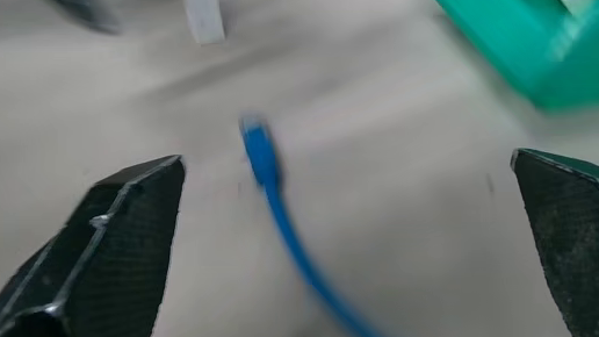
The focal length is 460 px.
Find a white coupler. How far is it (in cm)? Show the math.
Pixel: (202, 8)
Endpoints: (186, 12), (219, 6)
Span in pixels = sqrt((219 - 186)^2 + (12 - 6)^2) = 34 px
Actual span: about 1.9 cm
Depth = focal length * actual span / span in pixels = 460 * 1.9 / 34 = 25.7 cm
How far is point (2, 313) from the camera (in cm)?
5.7
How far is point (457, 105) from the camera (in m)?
0.21
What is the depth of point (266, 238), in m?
0.16
